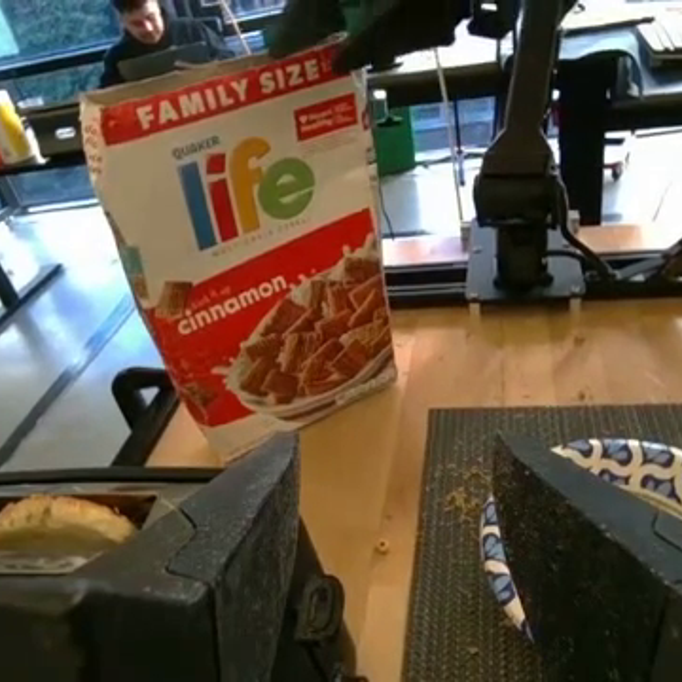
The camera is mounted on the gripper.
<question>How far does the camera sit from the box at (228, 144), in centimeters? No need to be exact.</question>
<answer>44 cm.</answer>
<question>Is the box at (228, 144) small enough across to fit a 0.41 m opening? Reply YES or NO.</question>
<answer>YES.</answer>
